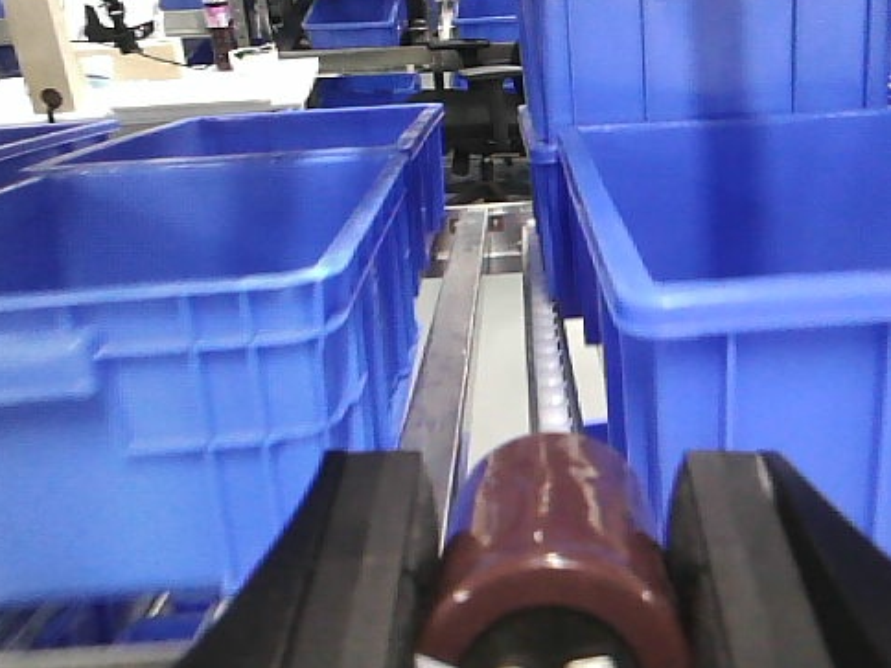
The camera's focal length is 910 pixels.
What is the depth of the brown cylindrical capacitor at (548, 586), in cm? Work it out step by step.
Actual span ≈ 2.2 cm
Edges: (437, 586), (671, 586)
Span in pixels = 671 - 437 = 234 px
Distance from the camera = focal length · actual span / span in pixels = 910 · 2.2 / 234 = 8.6 cm
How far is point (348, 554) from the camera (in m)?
0.092
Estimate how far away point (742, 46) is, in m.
0.818
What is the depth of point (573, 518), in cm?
9.8
